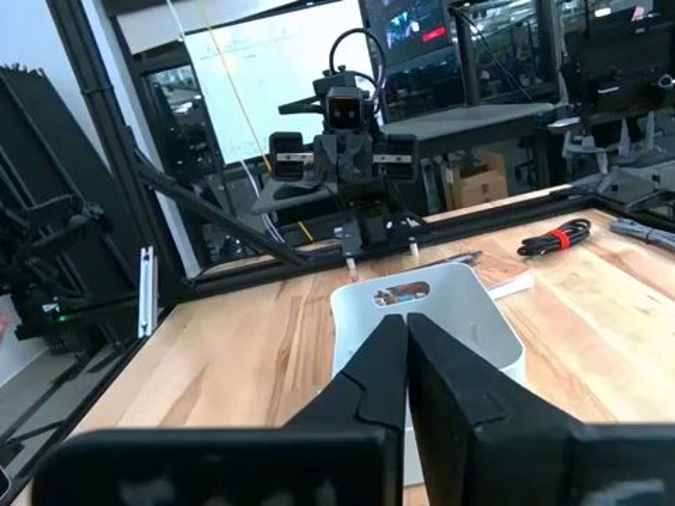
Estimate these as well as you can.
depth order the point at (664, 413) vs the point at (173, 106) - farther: The point at (173, 106)
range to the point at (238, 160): 3.1 meters
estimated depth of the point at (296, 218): 1.1 meters
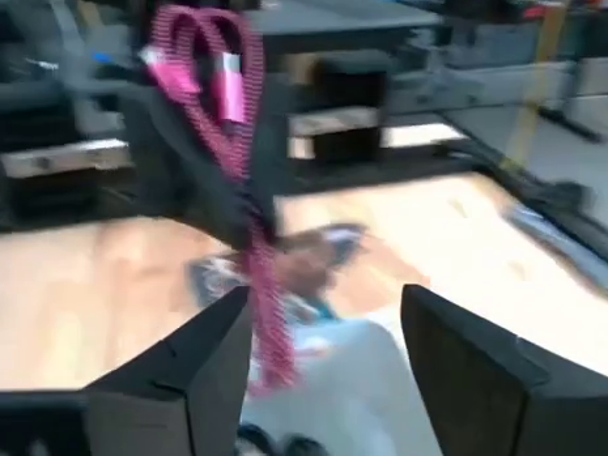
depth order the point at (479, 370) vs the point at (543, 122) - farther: The point at (543, 122)
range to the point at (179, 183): 0.2 meters
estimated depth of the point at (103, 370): 0.4 meters
